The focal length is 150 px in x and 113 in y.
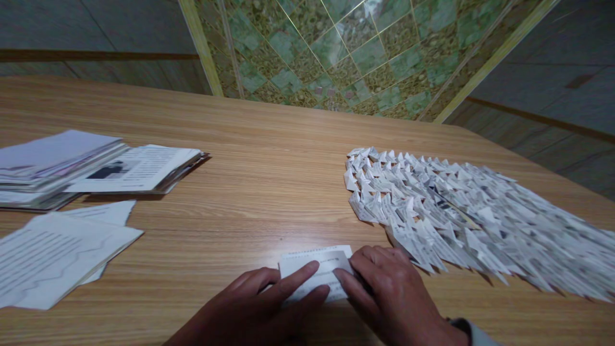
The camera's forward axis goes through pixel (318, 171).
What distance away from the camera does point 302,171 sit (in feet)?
1.248

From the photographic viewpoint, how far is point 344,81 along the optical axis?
1.744 meters

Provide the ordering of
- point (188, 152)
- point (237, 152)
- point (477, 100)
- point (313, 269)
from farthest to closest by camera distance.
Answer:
point (477, 100), point (237, 152), point (188, 152), point (313, 269)

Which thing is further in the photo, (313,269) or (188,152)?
(188,152)

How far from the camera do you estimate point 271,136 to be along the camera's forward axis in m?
0.522

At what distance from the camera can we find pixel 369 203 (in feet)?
1.001

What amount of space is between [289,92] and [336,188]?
206.3cm

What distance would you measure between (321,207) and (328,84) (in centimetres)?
208.1

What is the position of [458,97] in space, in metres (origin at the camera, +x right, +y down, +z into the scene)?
(1.711, -1.197, 1.850)

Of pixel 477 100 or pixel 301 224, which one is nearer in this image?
pixel 301 224

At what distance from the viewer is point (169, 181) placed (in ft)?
0.905

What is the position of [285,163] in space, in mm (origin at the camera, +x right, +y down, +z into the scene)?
(-90, -25, 397)

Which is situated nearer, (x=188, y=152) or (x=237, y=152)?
(x=188, y=152)

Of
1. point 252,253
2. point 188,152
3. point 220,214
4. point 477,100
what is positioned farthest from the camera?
point 477,100

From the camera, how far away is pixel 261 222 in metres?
0.254

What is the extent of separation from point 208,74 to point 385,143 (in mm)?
2230

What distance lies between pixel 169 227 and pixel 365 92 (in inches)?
90.21

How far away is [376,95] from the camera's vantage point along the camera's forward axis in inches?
73.92

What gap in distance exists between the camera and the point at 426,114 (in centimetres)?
211.1

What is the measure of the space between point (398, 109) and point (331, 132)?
199.0 cm

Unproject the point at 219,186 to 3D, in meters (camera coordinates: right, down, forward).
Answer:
(-0.202, 0.043, 0.306)

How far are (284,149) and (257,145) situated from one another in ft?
0.278

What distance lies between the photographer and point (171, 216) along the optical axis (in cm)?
24.6
